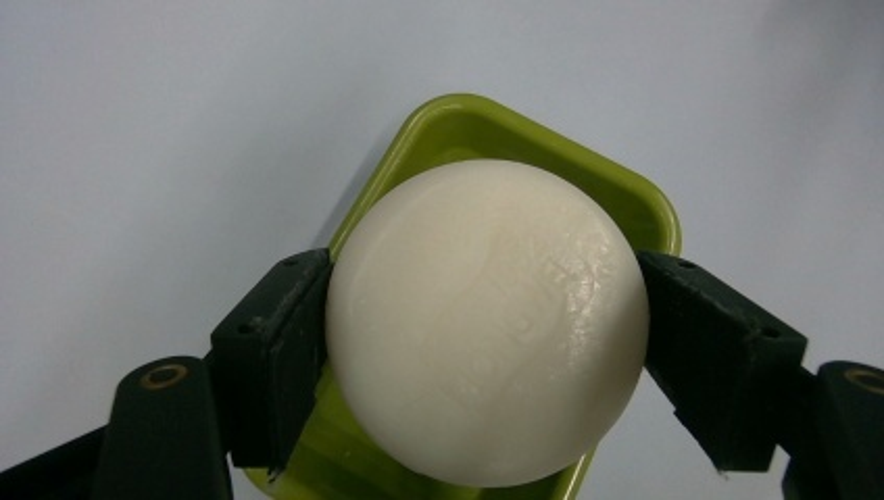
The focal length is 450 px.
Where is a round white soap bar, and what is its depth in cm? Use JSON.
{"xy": [486, 309], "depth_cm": 7.9}
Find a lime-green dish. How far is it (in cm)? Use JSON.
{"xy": [461, 128], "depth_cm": 15.3}
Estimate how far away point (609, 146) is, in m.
0.18
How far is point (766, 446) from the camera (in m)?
0.07
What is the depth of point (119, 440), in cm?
5.4
